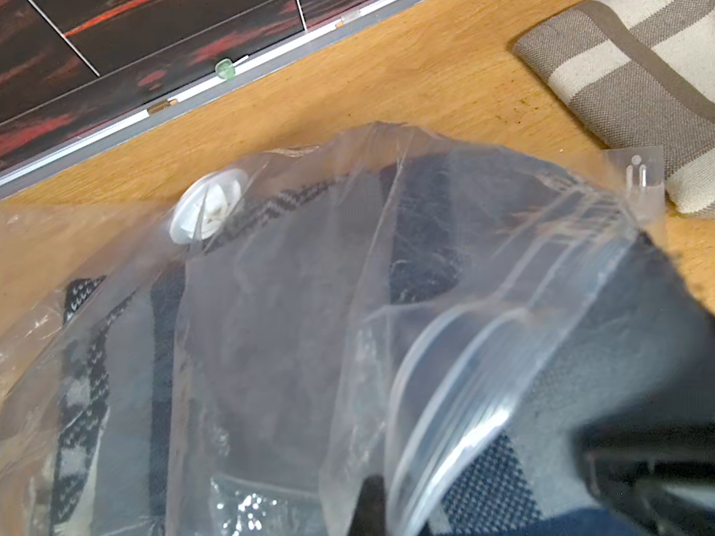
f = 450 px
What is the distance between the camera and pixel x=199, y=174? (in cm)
around 45.3 cm
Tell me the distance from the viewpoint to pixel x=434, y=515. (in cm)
around 13.2 cm
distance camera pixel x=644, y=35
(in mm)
around 408 mm
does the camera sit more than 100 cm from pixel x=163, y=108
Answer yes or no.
no
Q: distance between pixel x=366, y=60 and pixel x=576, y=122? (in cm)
around 22.5 cm
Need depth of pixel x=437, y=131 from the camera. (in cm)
around 43.1 cm
